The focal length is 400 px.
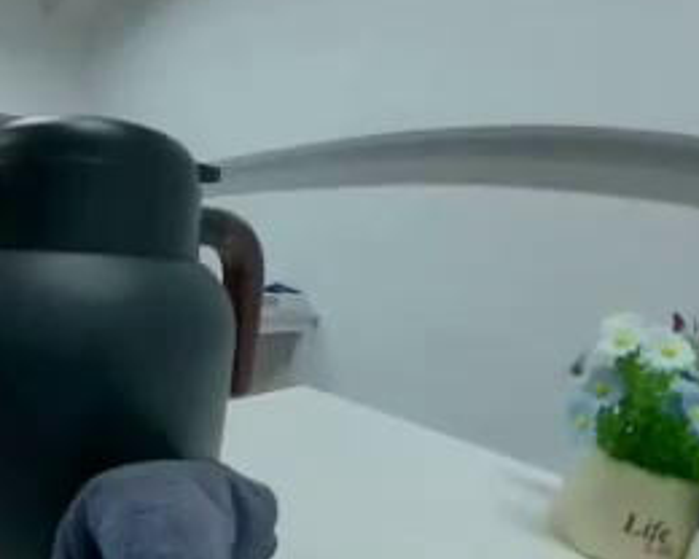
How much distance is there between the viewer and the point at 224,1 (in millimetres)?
2160

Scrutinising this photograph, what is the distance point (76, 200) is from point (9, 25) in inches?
174.50

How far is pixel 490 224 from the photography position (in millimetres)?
1540

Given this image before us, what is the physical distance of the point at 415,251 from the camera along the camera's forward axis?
1.682m

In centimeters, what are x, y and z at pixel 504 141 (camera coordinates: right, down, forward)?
(55.3, -48.0, 151.1)

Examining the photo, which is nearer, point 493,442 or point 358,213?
point 493,442

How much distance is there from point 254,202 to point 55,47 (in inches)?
117.06

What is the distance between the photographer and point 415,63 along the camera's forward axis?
158.0 cm

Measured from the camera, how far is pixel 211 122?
221.0 cm

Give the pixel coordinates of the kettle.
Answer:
(73, 366)

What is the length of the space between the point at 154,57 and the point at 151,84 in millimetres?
198

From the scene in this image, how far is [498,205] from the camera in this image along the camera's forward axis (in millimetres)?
1525

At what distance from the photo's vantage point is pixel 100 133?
0.383 ft

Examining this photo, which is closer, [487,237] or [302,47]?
[487,237]

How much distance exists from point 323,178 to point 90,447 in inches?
73.96

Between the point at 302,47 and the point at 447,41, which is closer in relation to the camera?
the point at 447,41

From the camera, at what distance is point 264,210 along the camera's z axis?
2102 mm

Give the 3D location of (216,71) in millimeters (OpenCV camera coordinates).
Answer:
(-663, -1213, 2189)
